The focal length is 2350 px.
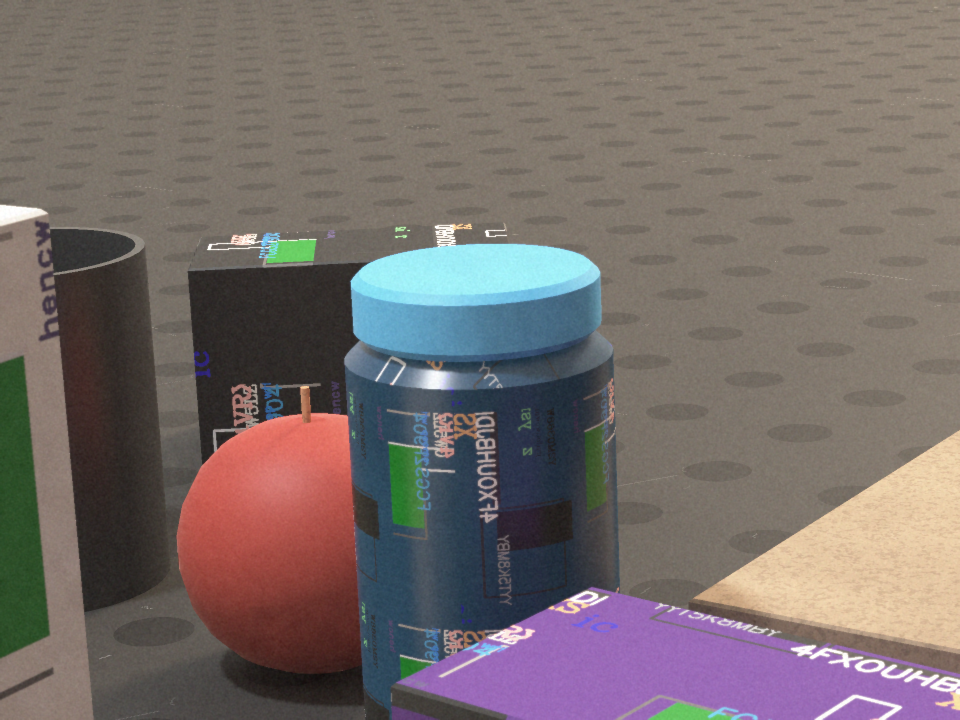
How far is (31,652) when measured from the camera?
398 mm

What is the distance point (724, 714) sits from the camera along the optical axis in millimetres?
436

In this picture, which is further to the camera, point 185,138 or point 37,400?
point 185,138

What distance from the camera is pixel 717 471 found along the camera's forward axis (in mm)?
842

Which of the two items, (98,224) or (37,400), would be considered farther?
(98,224)

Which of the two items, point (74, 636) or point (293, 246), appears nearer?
point (74, 636)

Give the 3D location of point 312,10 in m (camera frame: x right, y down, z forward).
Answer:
(-0.172, -0.359, 2.409)

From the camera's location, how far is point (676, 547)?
2.509ft

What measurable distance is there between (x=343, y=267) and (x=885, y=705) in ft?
1.476

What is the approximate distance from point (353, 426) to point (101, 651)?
20.0 centimetres

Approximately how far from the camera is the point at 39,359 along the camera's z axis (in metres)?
0.392

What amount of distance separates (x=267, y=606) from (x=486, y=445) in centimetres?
15.0

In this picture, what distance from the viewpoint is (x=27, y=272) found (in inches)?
15.27

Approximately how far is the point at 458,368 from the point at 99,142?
116.0 centimetres

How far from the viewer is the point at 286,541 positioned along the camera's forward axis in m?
0.635

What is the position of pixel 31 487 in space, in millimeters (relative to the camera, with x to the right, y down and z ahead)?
(-75, 21, 394)

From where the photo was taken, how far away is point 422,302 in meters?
0.507
